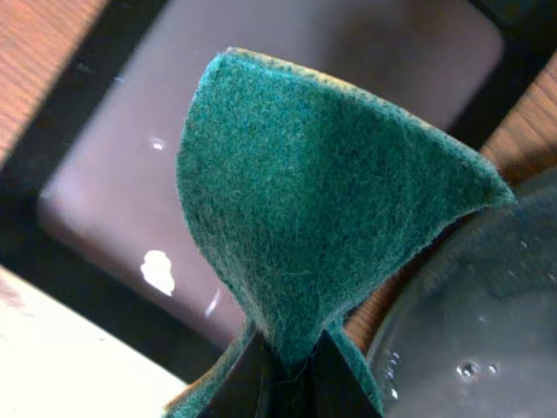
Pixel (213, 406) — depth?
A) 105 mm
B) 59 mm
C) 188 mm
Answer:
B)
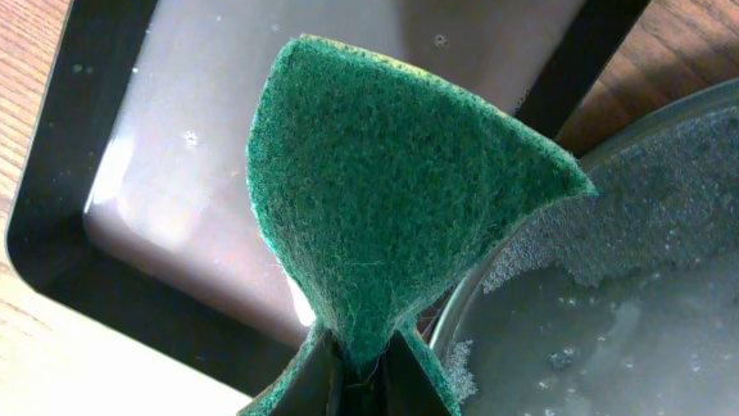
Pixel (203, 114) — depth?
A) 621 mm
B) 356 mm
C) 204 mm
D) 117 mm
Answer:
C)
